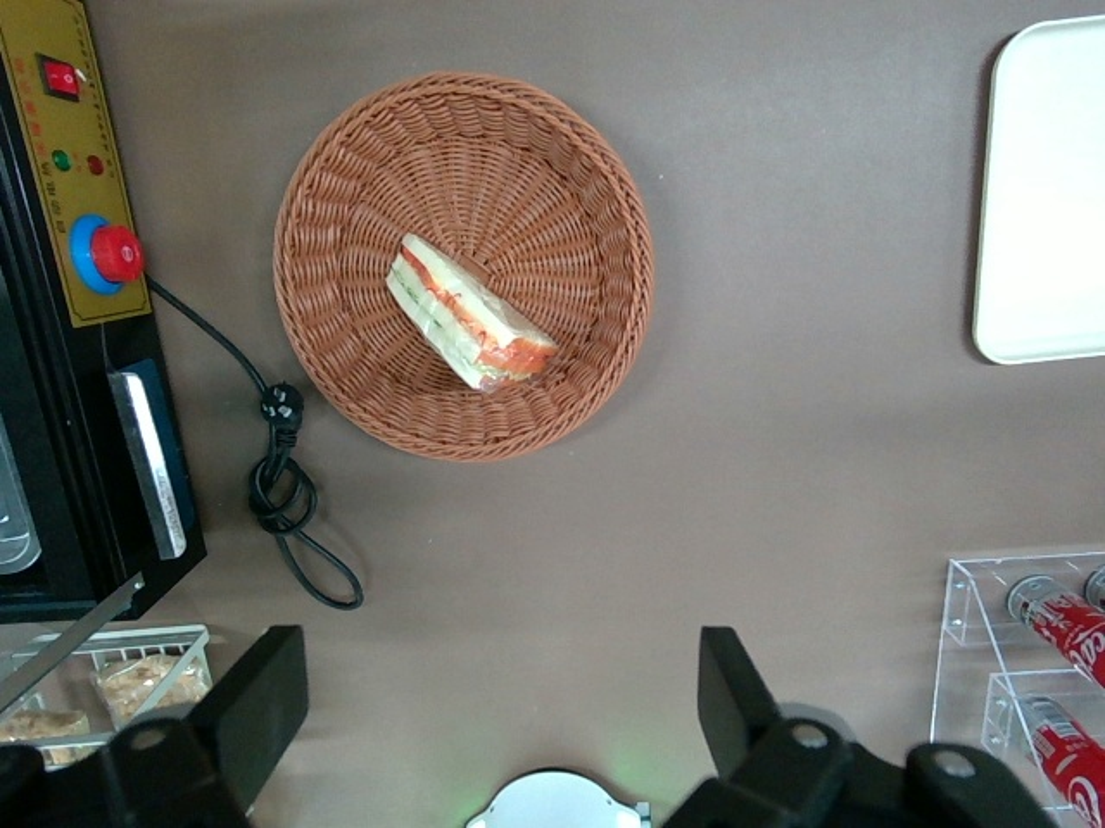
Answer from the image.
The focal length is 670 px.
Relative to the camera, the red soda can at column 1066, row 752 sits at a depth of 59.0 cm.
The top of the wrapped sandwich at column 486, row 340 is 12.8 cm above the table.
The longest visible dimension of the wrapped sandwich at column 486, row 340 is 14.3 cm.
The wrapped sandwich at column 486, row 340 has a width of 5.8 cm.
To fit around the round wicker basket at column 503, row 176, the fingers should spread 28.8 cm.
